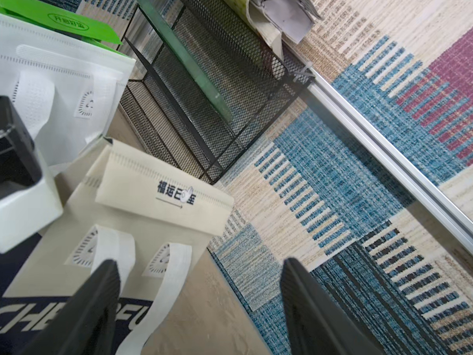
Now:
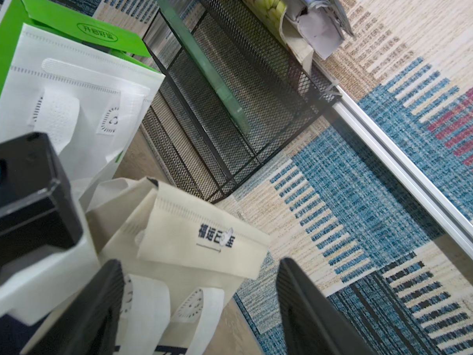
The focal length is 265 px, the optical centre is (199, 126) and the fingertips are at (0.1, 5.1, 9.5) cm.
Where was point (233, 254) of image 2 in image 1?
[196, 211]
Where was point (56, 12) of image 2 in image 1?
[27, 3]
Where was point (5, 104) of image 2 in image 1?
out of view
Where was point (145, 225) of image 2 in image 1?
[102, 176]
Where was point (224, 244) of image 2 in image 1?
[185, 201]
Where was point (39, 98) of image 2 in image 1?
[16, 82]
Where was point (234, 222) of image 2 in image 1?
[194, 182]
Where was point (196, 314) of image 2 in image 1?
[166, 269]
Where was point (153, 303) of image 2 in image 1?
[118, 250]
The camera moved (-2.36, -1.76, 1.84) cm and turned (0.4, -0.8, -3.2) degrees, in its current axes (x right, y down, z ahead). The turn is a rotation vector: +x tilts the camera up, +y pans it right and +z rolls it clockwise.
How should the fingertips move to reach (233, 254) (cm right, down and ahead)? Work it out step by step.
Match in image 1: (196, 211)
Lens distortion: small
With the camera's turn undone = (196, 211) rotated by (-0.4, 0.8, 3.2) degrees = (195, 213)
Disparity in y = 213 - 254 = -41 px
Pixels from centre = 213 - 126 = 87 px
Depth = (focal length × move down - pixels from centre × move ahead) / disparity = (265 × (-1.76) - 87 × 1.84) / (-41) = (-466.4 - 160.08) / (-41) = -626.48 / (-41) = 15.3 cm
Right of the camera ≈ 2.0 cm
Down from the camera ≈ 6.9 cm
Offset = (right, down, depth) - fingertips = (2.0, 6.9, 15.3) - (0.1, 5.1, 9.5) = (1.9, 1.8, 5.8) cm
Is that point where the fingertips would close? no
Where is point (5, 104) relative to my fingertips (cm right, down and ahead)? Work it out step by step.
Match in image 1: out of view, so can't triangulate
Estimated depth ≈ 17.4 cm
Right of the camera = (x - centre x) × depth / focal length = (5 - 199) × 17.4 / 265 = -12.7 cm
Down from the camera = (y - centre y) × depth / focal length = (104 - 126) × 17.4 / 265 = -1.4 cm
Offset = (right, down, depth) - fingertips = (-12.7, -1.4, 17.4) - (0.1, 5.1, 9.5) = (-12.8, -6.5, 7.9) cm
Is that point where the fingertips would close? no
